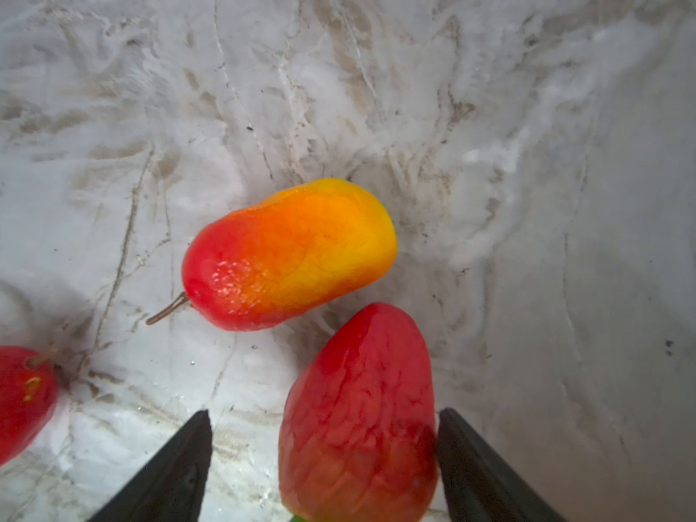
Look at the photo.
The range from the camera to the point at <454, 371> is 0.14 m.
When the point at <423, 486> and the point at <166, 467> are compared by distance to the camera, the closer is the point at <166, 467>.
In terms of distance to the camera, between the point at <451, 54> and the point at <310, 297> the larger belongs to the point at <451, 54>.
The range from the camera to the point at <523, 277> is 0.14 m.
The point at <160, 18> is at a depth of 0.13 m.
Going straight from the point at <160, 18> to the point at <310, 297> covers 0.15 m.
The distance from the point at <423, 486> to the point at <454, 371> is 0.06 m.
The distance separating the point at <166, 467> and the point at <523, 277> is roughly 0.15 m.
